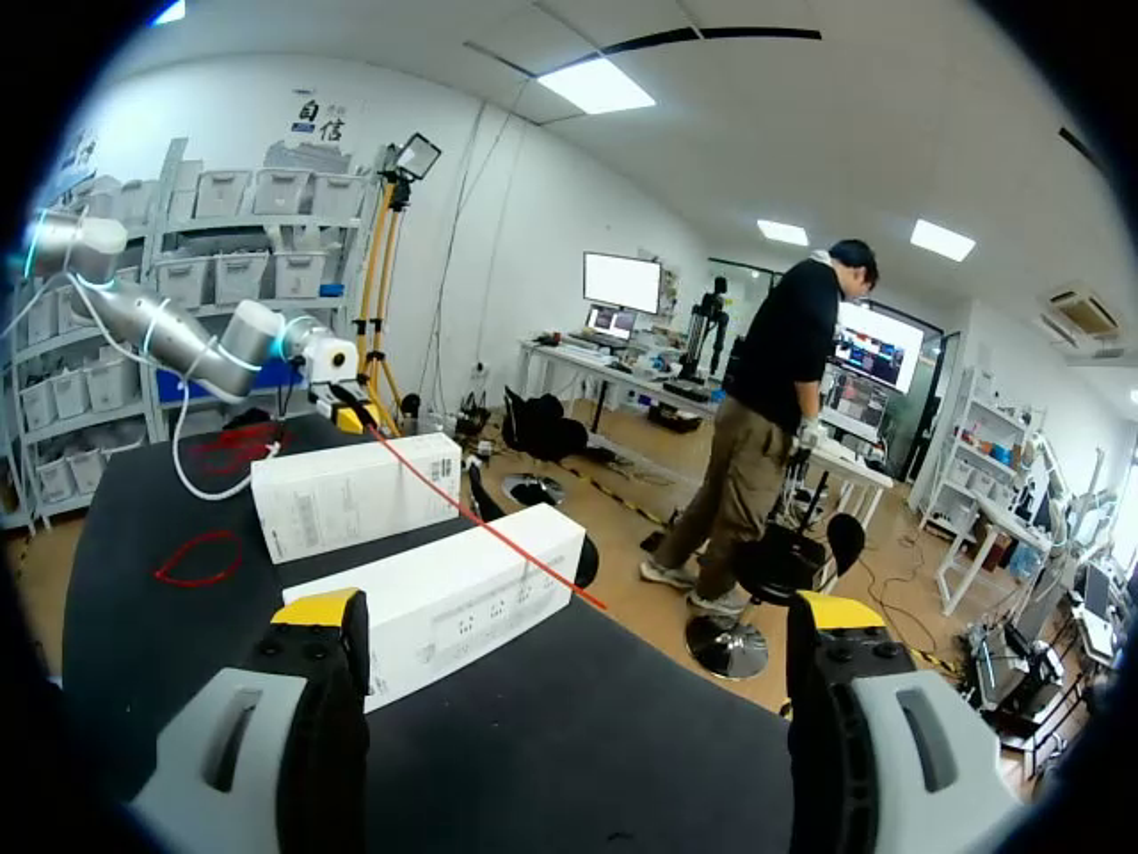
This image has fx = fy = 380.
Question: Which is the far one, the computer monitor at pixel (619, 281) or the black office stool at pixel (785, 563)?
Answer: The computer monitor.

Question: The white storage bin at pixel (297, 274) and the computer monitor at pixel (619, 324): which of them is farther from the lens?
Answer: The computer monitor.

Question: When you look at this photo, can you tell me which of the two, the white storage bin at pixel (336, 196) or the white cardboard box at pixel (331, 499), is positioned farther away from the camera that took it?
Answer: The white storage bin.

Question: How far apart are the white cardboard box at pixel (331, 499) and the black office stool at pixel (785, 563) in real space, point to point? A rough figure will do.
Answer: Approximately 1.34 m.

